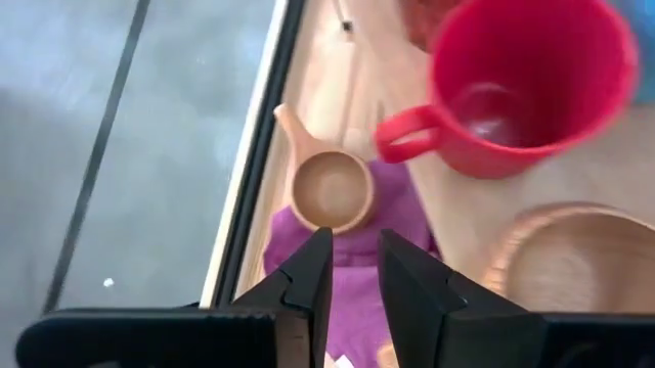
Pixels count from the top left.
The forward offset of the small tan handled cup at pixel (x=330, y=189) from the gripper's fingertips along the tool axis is 26.6 cm.
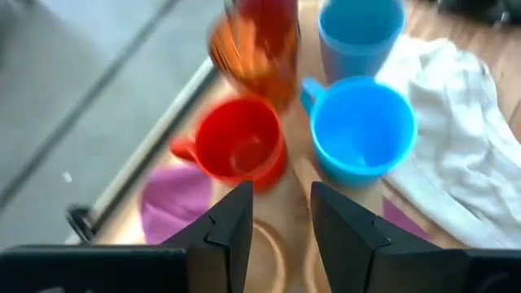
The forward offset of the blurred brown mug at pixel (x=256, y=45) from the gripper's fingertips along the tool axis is 18.2 cm.
